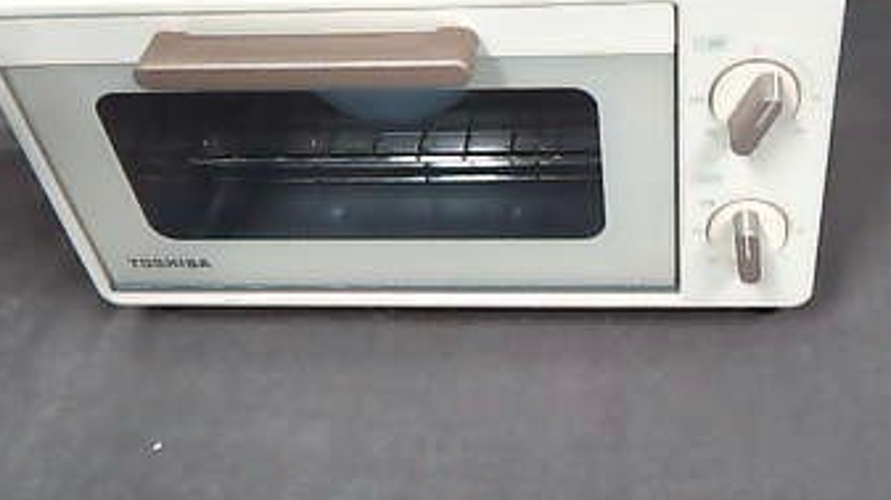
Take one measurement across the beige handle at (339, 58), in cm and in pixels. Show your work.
Real span: about 13.3 cm
Edges: (138, 62), (474, 56)
Span in the image = sqrt((474 - 138)^2 + (62 - 56)^2) = 336 px
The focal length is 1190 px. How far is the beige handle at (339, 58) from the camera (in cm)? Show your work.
Distance = focal length * real span / span in the image = 1190 * 13.3 / 336 = 47.1 cm
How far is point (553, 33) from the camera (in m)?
0.474
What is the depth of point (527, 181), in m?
0.545
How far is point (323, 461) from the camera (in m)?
0.570
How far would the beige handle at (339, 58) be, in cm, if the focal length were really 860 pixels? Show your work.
Distance = focal length * real span / span in the image = 860 * 13.3 / 336 = 34.0 cm
